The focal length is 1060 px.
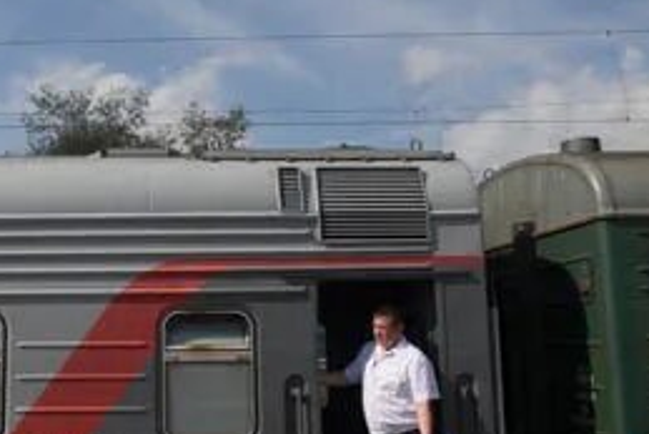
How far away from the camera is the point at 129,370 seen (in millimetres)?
5885

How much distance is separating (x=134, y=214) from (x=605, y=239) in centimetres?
271

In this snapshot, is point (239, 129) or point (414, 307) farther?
point (239, 129)

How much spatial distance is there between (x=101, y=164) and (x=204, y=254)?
2.84 ft

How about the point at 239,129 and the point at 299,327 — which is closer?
the point at 299,327

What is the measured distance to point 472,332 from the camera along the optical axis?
6252 mm

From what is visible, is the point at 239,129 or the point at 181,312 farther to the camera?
the point at 239,129

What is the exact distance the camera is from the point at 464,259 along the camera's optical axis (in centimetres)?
633

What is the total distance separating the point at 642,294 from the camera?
6.30m

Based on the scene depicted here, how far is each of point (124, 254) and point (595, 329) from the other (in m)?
2.79

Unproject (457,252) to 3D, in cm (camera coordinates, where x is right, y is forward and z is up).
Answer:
(76, 634, -21)

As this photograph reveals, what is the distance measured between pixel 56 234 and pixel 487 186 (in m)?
3.68

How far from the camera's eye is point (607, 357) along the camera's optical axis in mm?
6300

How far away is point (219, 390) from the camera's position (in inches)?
236

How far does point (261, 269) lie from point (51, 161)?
1.44m

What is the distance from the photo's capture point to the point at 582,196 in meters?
6.60

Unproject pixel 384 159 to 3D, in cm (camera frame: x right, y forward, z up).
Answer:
(36, 668, 35)

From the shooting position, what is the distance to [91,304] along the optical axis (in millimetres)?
5909

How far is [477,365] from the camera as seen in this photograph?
20.4ft

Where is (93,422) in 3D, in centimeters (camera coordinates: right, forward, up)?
(-128, 580, -115)

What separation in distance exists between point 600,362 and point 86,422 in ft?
9.77
